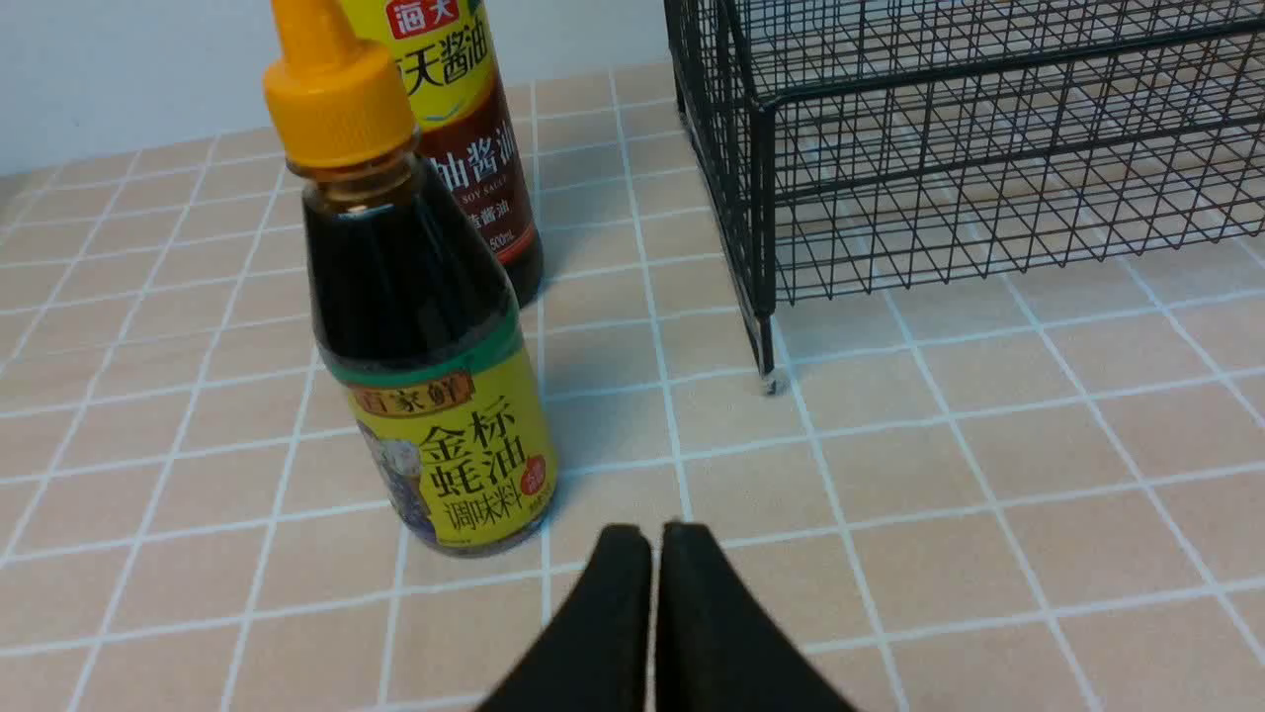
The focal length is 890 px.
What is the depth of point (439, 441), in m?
0.243
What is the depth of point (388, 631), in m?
0.265
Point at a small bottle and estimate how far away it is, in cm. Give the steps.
Position in the image: (426, 327)
Endpoints: (312, 312), (477, 232)
Size in pixels = √((477 - 312)² + (312 - 232)²) = 183 px
True size ≈ 4.6 cm
Depth = focal length · true size / size in pixels = 890 · 4.6 / 183 = 22.4 cm
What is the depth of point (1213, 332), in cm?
32.6
